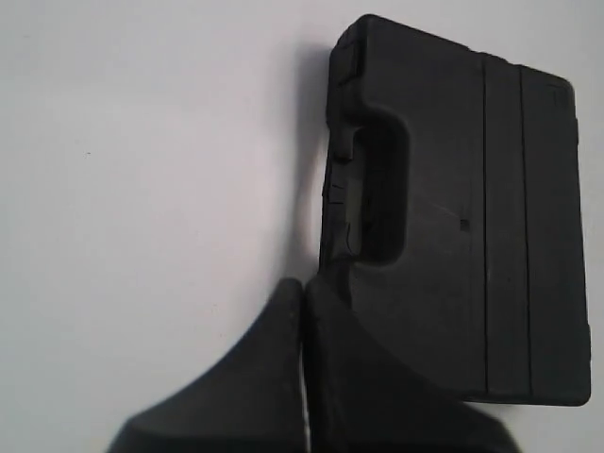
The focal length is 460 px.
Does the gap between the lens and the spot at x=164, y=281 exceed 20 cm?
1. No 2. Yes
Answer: 2. Yes
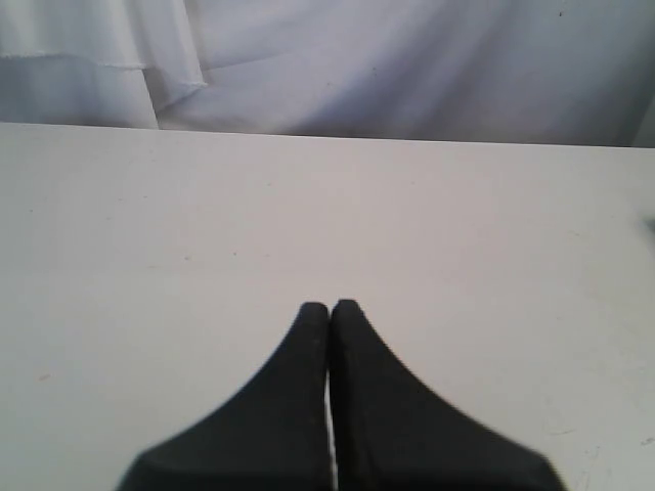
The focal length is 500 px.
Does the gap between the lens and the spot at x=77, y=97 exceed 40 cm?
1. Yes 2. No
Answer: 1. Yes
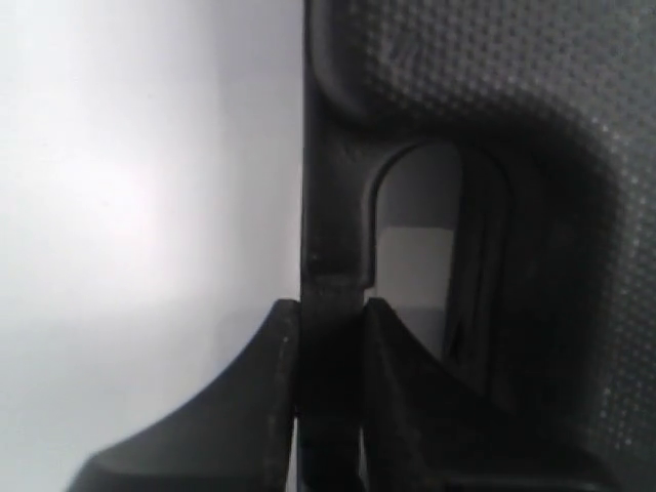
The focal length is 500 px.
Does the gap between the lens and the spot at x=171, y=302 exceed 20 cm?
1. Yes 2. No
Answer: 2. No
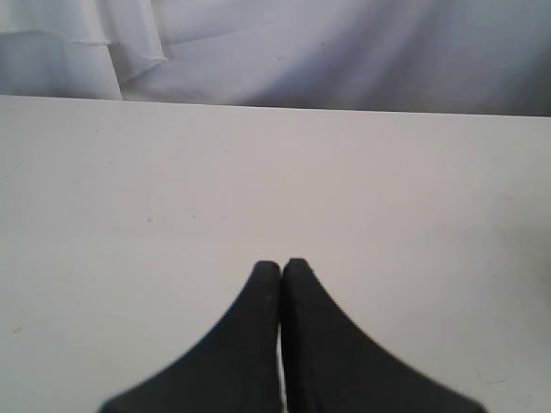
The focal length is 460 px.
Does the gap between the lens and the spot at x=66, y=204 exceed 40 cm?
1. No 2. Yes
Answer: 2. Yes
